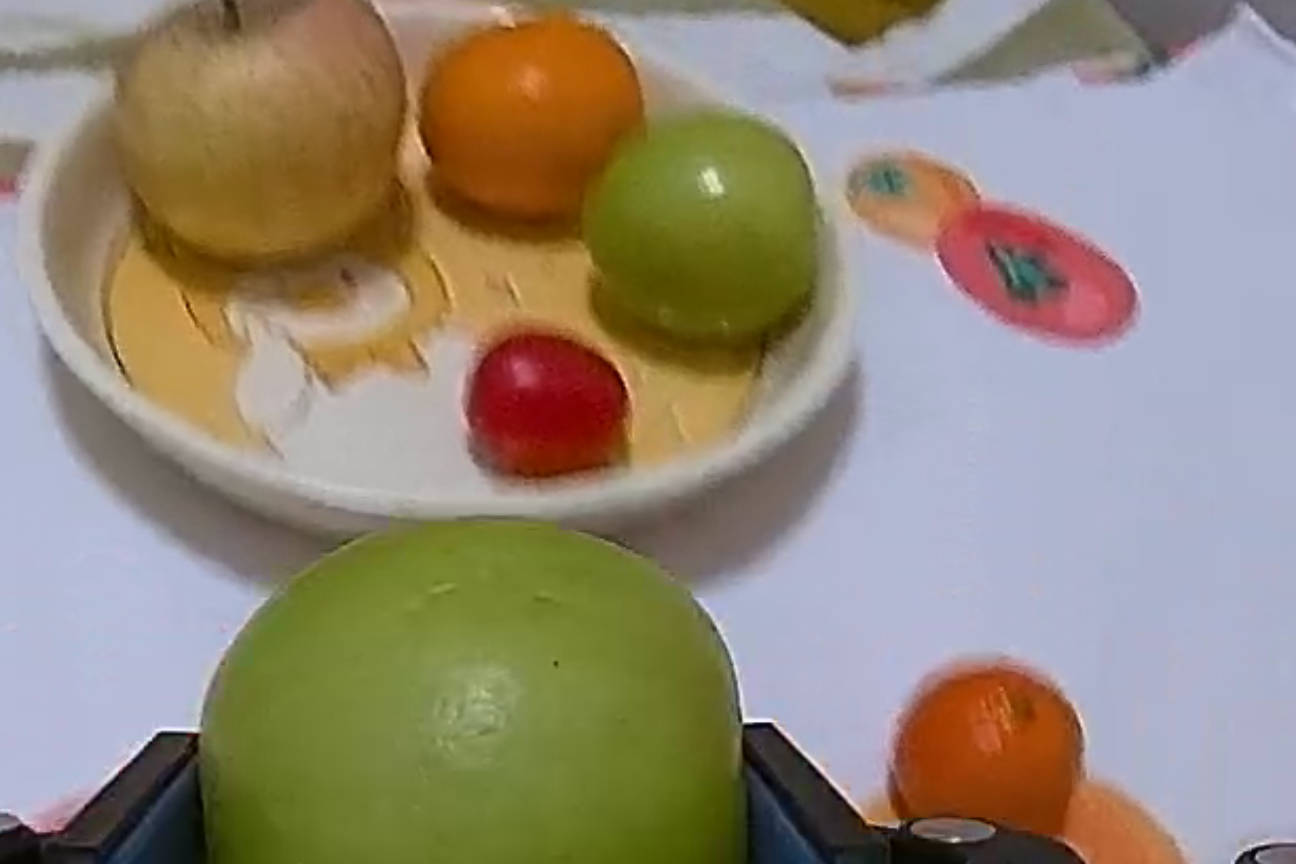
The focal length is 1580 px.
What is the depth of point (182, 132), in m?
0.351
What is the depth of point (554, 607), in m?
0.130
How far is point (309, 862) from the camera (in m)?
0.123
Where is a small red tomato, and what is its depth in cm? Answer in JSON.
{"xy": [544, 396], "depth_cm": 32.9}
